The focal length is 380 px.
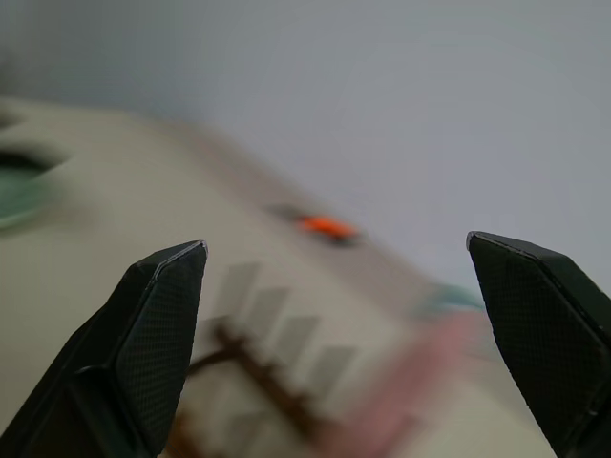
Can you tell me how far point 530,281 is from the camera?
7.4 centimetres

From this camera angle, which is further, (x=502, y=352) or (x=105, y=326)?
(x=502, y=352)

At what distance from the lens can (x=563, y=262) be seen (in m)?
0.07

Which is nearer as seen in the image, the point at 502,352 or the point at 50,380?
the point at 50,380

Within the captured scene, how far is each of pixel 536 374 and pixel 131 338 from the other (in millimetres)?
76

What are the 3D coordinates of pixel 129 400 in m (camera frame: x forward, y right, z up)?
(0.060, -0.028, -0.028)

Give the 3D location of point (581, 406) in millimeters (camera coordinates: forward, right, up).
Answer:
(62, 47, -30)

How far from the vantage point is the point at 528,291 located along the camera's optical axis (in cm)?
7.5

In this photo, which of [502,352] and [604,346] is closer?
[604,346]

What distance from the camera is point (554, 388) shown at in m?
0.07

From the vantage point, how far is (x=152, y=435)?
0.07 metres

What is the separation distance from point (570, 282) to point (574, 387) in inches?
0.71

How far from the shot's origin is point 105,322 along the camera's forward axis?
0.205 ft

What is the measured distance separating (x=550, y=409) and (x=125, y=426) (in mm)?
76

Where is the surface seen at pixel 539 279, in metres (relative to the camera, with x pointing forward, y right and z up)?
(0.071, 0.046, -0.010)

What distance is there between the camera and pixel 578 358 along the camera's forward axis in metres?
0.06

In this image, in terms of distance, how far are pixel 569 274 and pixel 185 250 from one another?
8.0 centimetres

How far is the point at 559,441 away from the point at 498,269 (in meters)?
0.04

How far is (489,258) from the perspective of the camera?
0.300ft

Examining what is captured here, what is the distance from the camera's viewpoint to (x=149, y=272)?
7.3 centimetres
